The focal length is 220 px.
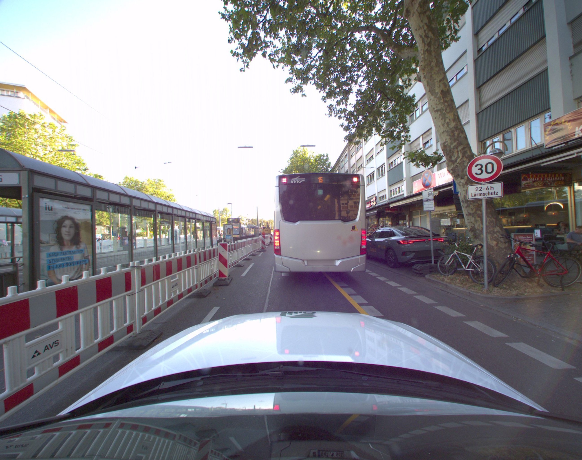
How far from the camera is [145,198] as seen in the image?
7776 mm

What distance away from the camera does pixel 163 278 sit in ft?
12.4

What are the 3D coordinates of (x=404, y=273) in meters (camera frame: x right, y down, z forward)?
(3.68, 1.50, 7.35)

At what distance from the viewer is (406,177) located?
18.6 metres

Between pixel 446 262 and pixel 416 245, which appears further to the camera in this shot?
pixel 416 245

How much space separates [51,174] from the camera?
4.49 metres

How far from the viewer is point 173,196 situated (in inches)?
2412

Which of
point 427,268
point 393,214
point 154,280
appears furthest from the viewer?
point 393,214

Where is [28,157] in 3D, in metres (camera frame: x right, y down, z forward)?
(-5.28, -1.38, 4.31)

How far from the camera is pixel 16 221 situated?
36.3 feet

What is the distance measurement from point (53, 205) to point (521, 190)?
15872 millimetres

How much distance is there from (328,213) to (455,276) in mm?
3860

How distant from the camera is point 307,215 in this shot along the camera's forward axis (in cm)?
582

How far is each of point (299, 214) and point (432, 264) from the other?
460 cm

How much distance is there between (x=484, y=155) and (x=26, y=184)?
30.1ft

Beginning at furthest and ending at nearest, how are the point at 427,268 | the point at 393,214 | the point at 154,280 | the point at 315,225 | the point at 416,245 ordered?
the point at 393,214
the point at 416,245
the point at 427,268
the point at 315,225
the point at 154,280

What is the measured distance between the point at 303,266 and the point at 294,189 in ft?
6.71

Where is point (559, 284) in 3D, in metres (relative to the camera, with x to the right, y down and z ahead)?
(5.76, 1.20, 4.74)

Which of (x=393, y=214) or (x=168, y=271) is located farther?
(x=393, y=214)

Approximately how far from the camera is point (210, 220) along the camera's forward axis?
594 inches

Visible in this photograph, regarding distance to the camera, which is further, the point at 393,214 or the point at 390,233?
the point at 393,214

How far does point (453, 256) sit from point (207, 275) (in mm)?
6847

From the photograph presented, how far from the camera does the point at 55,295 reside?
4.39 meters
